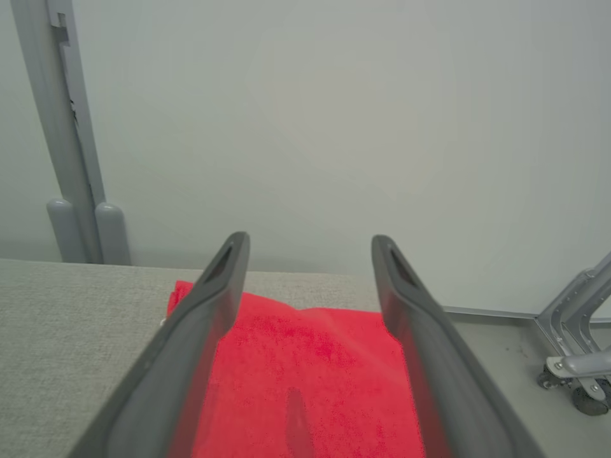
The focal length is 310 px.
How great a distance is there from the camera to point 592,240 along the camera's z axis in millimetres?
600

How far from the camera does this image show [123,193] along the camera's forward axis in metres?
0.469

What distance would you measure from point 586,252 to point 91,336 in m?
0.841

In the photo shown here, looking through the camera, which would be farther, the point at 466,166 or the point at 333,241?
the point at 333,241

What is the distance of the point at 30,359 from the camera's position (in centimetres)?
18.7

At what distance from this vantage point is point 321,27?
1.175 ft

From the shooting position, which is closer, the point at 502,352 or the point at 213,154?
the point at 213,154

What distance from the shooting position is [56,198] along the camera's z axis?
0.466 m

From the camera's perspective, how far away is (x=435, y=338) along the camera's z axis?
6.9 cm

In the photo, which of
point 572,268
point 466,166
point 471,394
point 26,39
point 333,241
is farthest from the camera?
point 572,268

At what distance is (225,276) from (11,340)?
0.675ft

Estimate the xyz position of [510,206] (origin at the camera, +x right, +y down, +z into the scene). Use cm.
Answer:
(36.3, -4.1, 53.6)

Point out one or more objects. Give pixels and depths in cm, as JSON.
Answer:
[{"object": "dark caster", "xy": [590, 404], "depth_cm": 55.9}, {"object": "smooth pale floor", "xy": [519, 381], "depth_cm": 62.0}]

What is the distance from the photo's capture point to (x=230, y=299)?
0.084 metres

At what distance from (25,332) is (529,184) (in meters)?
0.660

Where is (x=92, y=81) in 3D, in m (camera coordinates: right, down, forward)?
(-0.258, -0.179, 0.371)

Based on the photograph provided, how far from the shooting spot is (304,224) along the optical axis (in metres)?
0.535

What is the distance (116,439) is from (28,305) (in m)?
0.239
